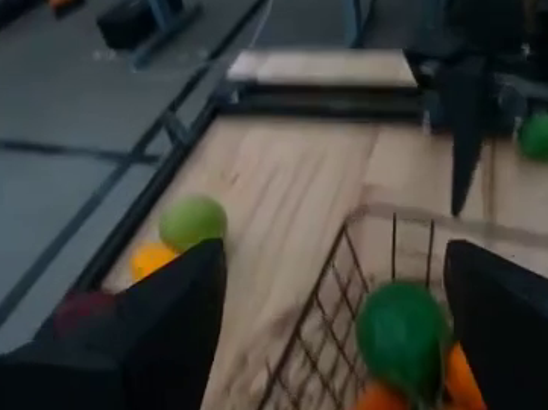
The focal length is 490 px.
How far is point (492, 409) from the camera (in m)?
0.087
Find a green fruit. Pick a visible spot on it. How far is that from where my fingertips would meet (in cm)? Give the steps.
Where the fingertips would meet: pixel (344, 266), depth ≈ 11.0 cm
Green fruit: pixel (193, 222), depth ≈ 49.1 cm
Forward = object depth - fingertip depth = 49.1 - 11.0 = 38.1 cm
Right of the fingertips ≈ -11.6 cm
Down from the fingertips ≈ 2.3 cm
Straight-line distance = √(forward² + right² + down²) = √(38.1² + (-11.6)² + 2.3²) = 39.9 cm
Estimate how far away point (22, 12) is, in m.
3.845
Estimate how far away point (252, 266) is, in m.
0.518
